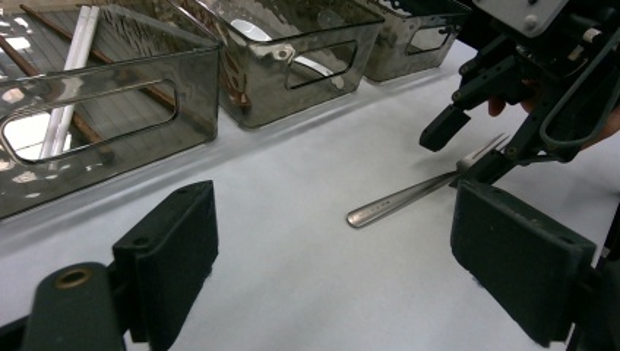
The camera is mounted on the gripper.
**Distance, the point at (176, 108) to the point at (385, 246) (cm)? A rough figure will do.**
Roughly 16 cm

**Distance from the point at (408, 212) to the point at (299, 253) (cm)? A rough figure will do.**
Roughly 9 cm

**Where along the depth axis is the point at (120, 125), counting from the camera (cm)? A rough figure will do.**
Roughly 23 cm

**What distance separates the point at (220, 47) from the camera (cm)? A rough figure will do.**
Roughly 19 cm

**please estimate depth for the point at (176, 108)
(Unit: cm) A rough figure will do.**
Roughly 20 cm

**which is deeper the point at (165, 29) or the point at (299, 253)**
The point at (165, 29)

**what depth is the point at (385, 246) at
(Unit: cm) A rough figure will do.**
Roughly 21 cm

